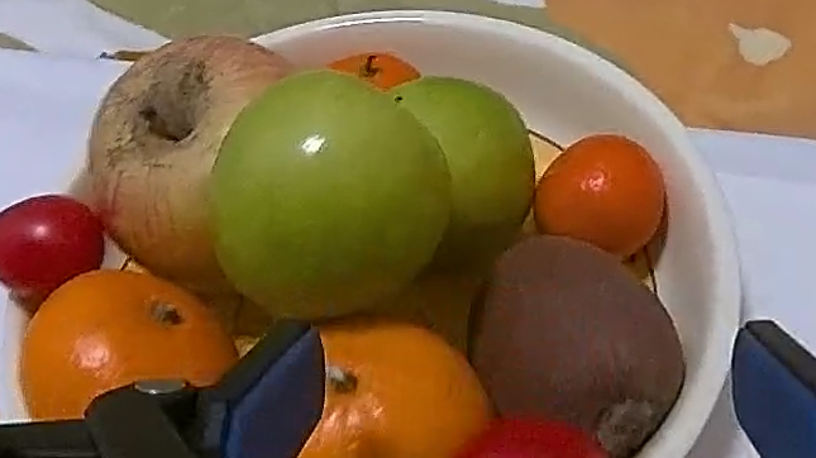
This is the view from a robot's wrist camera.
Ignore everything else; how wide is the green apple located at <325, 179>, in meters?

0.054 m.

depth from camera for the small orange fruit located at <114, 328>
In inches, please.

8.0 in.

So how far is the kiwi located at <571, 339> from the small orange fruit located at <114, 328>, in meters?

0.107 m.

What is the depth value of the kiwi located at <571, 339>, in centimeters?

20.9 cm.

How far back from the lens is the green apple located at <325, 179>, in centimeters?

19.5 cm.

